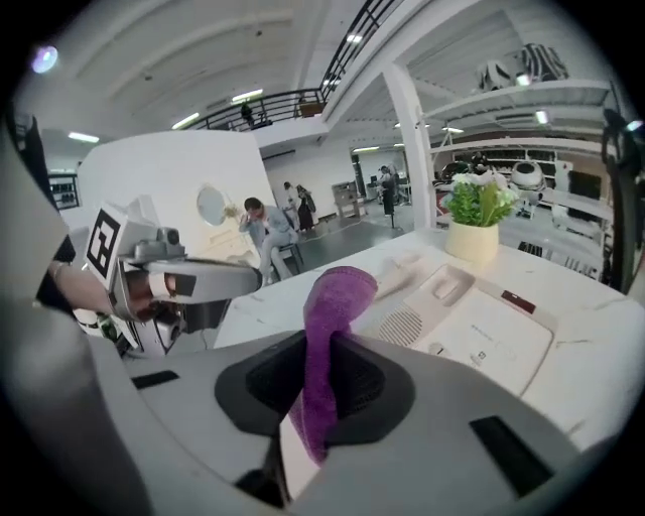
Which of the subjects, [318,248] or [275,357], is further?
[318,248]

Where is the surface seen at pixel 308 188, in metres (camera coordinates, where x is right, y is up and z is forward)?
(-0.396, 2.161, 4.665)

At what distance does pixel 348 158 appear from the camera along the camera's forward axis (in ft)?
15.217

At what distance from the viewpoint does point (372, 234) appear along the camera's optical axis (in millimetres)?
2991

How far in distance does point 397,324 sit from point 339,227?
13.265ft

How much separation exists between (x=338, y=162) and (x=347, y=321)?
554.6 cm

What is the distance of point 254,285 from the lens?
13.9 centimetres

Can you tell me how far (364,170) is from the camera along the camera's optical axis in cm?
486.7

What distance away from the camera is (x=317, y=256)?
2.651 m

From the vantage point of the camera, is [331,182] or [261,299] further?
[331,182]

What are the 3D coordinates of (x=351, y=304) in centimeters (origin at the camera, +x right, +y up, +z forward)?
(2.2, -3.5, 10.5)

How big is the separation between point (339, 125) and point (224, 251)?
3721mm

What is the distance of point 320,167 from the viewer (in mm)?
4532

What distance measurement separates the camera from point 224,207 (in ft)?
6.299

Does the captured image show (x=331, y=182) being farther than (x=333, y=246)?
Yes

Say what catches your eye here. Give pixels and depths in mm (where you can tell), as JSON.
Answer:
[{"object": "desk phone", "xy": [474, 324]}, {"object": "purple cloth", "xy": [338, 297], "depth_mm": 104}]

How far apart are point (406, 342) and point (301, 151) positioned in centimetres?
532.1

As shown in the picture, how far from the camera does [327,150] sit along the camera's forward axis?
438.0 centimetres
